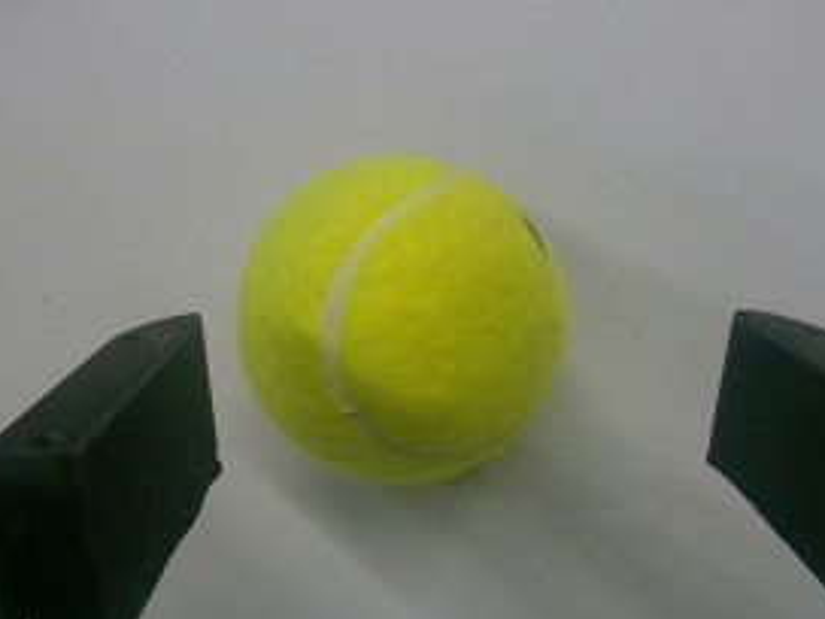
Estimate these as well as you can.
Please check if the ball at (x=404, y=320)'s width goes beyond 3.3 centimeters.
Yes.

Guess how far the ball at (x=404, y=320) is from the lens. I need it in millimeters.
105

